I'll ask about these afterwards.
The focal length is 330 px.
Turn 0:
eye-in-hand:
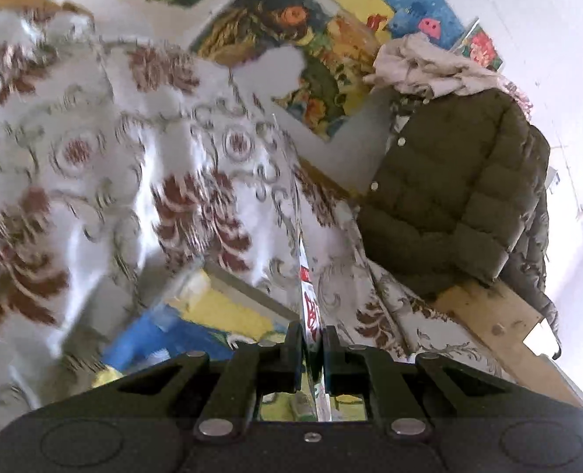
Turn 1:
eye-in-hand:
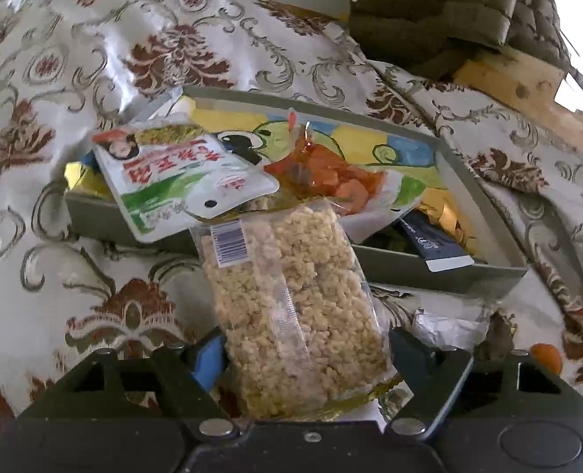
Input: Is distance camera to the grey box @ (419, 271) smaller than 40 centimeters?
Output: Yes.
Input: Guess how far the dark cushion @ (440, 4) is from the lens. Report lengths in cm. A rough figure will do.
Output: 53 centimeters.
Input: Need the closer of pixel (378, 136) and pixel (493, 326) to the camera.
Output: Pixel (493, 326).
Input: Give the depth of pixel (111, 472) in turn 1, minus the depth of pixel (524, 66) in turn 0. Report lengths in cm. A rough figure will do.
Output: -105 centimeters.
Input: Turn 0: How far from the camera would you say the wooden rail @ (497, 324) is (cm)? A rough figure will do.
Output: 55 centimeters.
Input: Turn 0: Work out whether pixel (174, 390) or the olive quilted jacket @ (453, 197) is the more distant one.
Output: The olive quilted jacket @ (453, 197).
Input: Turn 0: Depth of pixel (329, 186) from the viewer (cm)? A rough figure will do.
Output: 100 centimeters.
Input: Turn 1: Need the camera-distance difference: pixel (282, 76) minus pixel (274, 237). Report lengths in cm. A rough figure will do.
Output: 31 centimeters.
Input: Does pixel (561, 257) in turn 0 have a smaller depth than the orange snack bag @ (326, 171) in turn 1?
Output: No.
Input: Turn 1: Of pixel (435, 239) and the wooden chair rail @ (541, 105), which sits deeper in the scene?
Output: The wooden chair rail @ (541, 105).
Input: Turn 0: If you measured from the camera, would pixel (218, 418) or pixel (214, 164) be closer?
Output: Pixel (218, 418).
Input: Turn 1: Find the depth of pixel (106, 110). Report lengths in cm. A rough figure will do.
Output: 30 centimeters.
